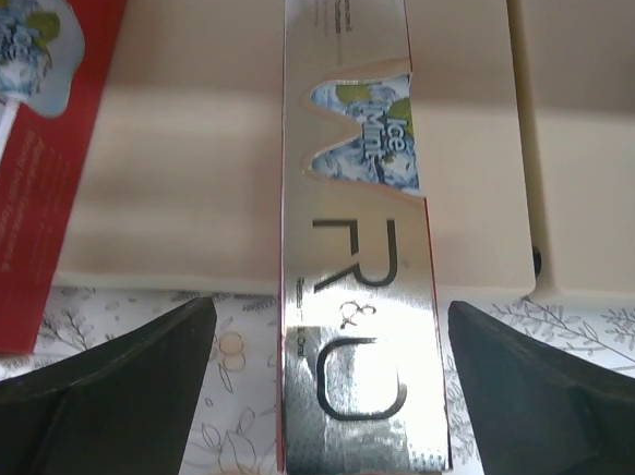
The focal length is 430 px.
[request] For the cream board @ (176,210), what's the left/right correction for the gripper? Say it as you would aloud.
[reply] Left by six centimetres
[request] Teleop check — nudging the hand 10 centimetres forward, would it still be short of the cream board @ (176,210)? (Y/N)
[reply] N
